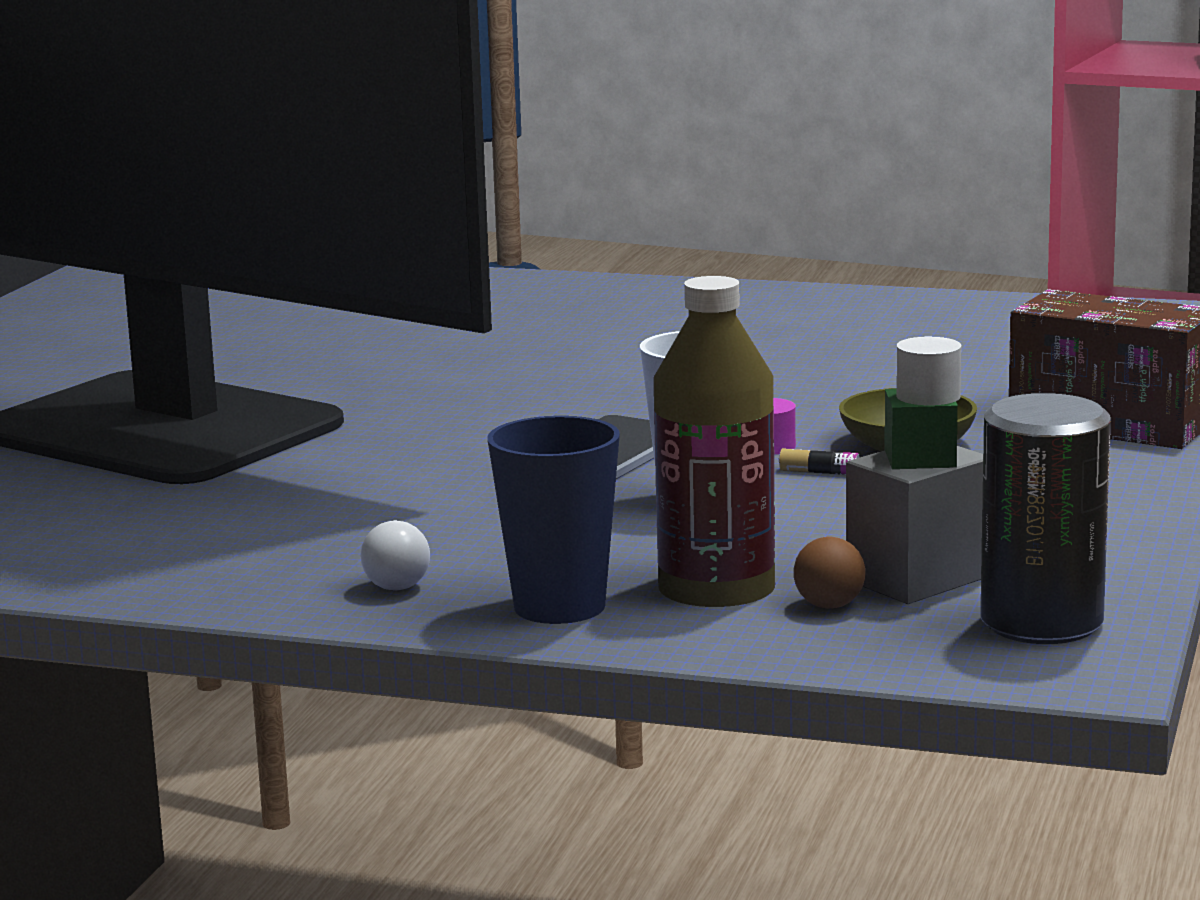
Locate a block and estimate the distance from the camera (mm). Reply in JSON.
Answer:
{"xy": [920, 434], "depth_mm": 1402}

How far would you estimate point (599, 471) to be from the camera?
137.3 centimetres

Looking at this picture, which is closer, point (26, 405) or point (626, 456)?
point (626, 456)

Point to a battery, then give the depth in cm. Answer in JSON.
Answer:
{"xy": [815, 461], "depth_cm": 162.6}

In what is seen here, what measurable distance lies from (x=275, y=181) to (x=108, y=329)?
1.458 ft

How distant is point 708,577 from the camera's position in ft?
4.628

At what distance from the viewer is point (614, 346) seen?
1.936 meters

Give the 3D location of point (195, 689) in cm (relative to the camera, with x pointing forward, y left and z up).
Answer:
(291.3, 46.4, -27.5)

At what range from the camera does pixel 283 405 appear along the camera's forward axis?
5.834ft

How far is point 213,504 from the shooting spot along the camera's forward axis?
1.610 m

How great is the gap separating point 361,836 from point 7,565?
1084 mm

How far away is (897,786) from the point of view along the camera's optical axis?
2.616 metres

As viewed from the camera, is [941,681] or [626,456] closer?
[941,681]

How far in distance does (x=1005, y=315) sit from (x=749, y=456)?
0.648 m

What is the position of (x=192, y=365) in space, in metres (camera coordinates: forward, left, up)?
(1.743, 0.280, 0.058)

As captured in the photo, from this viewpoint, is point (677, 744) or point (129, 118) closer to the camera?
point (129, 118)

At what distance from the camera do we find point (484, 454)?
1.691 meters

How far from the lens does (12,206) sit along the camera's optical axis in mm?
1785

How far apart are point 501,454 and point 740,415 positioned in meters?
0.132
